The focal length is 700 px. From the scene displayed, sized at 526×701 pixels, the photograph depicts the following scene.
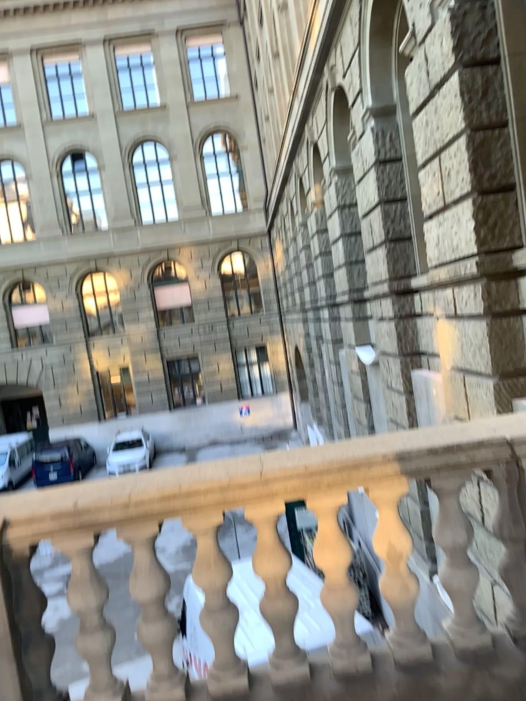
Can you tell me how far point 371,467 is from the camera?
2403 millimetres

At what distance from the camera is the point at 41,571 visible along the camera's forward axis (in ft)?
8.08

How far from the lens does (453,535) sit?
8.28ft

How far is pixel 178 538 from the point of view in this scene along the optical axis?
96.7 inches

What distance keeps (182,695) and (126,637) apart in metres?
0.29

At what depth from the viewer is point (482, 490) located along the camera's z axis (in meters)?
2.52

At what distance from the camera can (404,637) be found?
8.25 feet

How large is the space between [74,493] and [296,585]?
86 cm

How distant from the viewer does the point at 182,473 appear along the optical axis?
241 cm

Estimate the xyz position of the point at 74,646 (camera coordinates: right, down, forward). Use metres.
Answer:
(-0.69, 1.09, 2.55)

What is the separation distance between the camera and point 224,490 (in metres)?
2.39

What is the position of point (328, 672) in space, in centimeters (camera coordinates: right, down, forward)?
(24, 116, 247)

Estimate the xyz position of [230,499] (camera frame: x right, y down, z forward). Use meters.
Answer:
(-0.11, 0.52, 2.40)

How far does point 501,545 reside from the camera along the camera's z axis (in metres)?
2.55

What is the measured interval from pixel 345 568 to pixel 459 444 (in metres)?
0.61

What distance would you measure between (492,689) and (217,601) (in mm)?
1029
